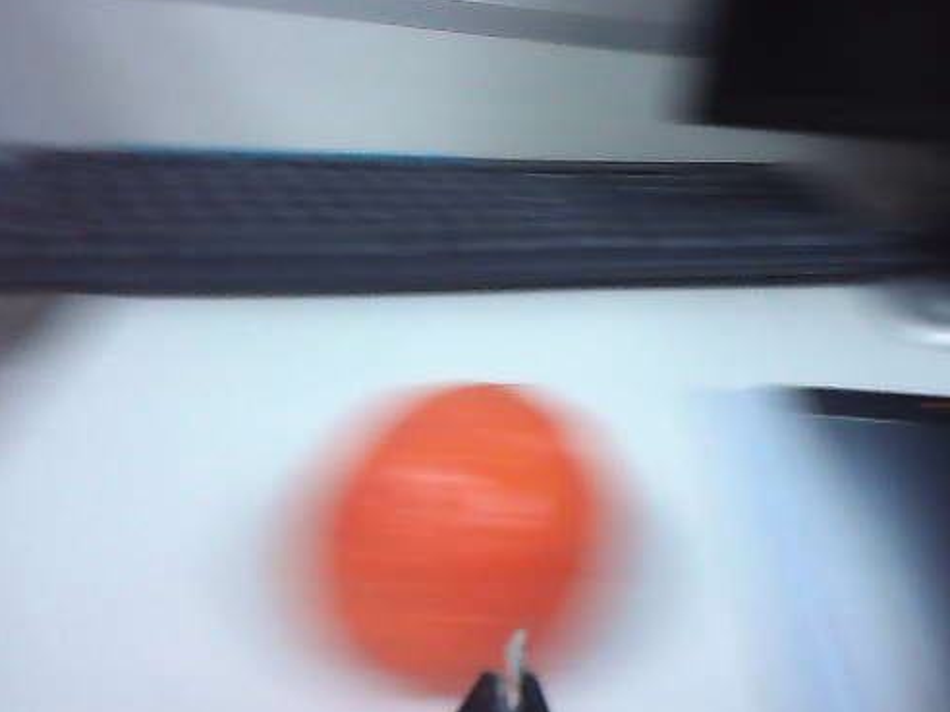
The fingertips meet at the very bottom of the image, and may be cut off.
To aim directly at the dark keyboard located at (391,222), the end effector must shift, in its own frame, down.
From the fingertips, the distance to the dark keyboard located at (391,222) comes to 33 cm.
